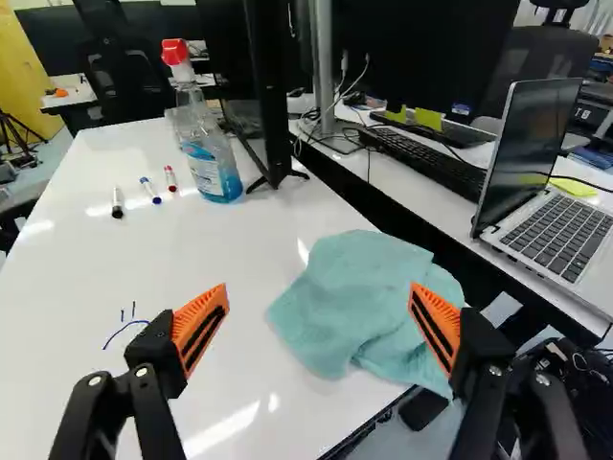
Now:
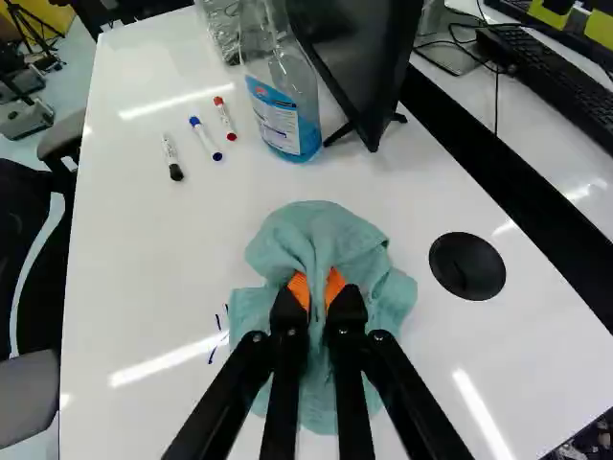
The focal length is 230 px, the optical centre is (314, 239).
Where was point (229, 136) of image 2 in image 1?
[170, 188]
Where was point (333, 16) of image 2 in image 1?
[244, 112]
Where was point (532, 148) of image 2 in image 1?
[393, 188]
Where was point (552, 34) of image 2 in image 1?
[408, 130]
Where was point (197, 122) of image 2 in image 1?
[146, 180]
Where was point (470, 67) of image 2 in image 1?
[355, 149]
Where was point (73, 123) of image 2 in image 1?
[33, 190]
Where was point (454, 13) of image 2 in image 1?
[345, 122]
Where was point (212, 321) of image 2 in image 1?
[117, 315]
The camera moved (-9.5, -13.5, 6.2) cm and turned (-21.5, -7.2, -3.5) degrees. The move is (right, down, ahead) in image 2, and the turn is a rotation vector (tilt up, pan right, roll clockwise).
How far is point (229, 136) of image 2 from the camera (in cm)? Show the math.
In image 1: (170, 188)
Lens distortion: small
Without the rotation = (170, 188) rotated by (21.5, 7.2, 3.5) degrees = (193, 83)
Disparity in y = 83 − 136 = -53 px
Pixels from centre = 83 − 239 = -156 px
Depth = (focal length × move down − pixels from centre × move ahead) ÷ disparity = (230 × (-13.5) − (-156) × 6.2) ÷ (-53) = (-3105 − (-967.2)) ÷ (-53) = -2137.8 ÷ (-53) = 40.3 cm
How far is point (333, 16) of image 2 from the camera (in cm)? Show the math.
In image 1: (244, 112)
Lens distortion: small
Without the rotation = (244, 112) rotated by (21.5, 7.2, 3.5) degrees = (269, -36)
Disparity in x = 269 − 333 = -64 px
Pixels from centre = 269 − 314 = -45 px
Depth = (focal length × move right − pixels from centre × move ahead) ÷ disparity = (230 × (-9.5) − (-45) × 6.2) ÷ (-64) = (-2185 − (-279)) ÷ (-64) = -1906 ÷ (-64) = 29.8 cm
